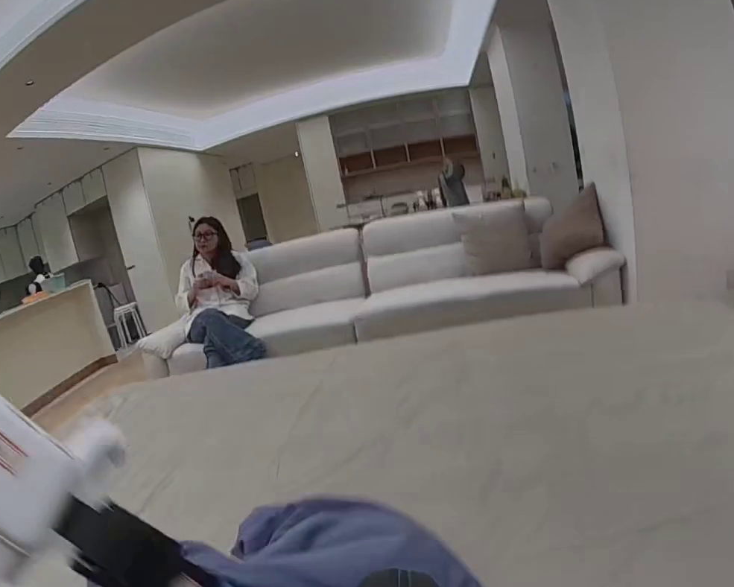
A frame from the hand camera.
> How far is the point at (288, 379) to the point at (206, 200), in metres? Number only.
5.91
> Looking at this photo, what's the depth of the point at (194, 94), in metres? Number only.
4.38
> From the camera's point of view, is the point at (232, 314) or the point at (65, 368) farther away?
point at (65, 368)
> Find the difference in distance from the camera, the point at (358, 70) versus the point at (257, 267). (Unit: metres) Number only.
2.17
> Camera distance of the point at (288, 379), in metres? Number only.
0.97
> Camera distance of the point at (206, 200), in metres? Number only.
6.18
